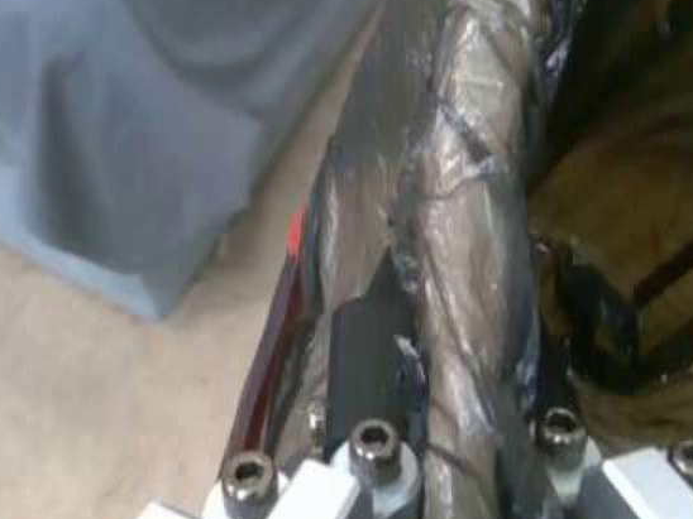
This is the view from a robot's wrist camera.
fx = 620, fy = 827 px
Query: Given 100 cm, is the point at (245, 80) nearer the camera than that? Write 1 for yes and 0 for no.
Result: 1
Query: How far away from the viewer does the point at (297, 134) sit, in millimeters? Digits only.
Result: 767
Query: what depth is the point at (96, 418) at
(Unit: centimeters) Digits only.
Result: 58.6
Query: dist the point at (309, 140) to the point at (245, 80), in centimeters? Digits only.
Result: 20.2
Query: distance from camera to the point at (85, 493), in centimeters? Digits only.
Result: 54.4
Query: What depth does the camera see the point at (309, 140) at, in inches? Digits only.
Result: 29.9
